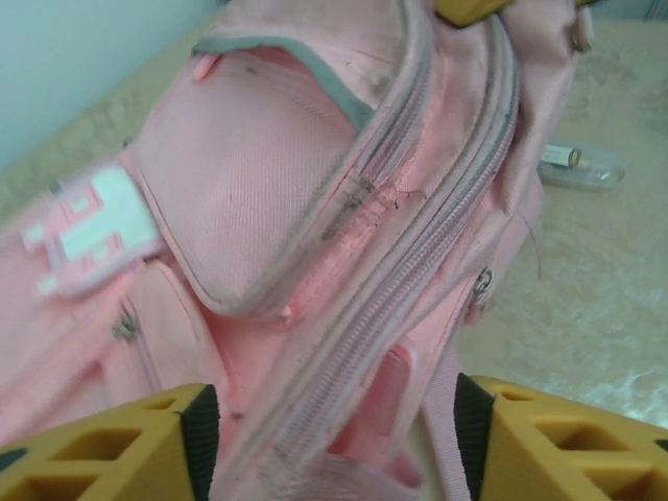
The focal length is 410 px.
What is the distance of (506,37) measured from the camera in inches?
5.37

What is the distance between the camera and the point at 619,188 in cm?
33.8

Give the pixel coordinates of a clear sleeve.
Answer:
[576,165]

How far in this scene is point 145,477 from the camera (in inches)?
2.41

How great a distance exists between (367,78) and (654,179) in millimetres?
330

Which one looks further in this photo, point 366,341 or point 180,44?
point 180,44

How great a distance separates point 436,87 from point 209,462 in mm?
129

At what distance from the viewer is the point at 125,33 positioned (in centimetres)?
62.2

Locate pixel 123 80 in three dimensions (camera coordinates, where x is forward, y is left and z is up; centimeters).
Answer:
(60.7, 30.9, 25.4)

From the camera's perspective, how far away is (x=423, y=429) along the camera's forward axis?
0.244 meters

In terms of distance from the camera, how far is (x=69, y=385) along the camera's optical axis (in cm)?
23.6

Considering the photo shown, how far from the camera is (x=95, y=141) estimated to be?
1.667 feet

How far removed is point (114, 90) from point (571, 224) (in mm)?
611

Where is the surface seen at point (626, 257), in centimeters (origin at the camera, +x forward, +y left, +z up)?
(29.7, -21.8, -0.5)

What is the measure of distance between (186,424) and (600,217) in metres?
0.351

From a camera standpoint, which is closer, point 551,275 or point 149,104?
point 551,275

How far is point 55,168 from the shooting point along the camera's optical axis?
0.483m

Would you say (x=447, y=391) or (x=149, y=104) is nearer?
(x=447, y=391)
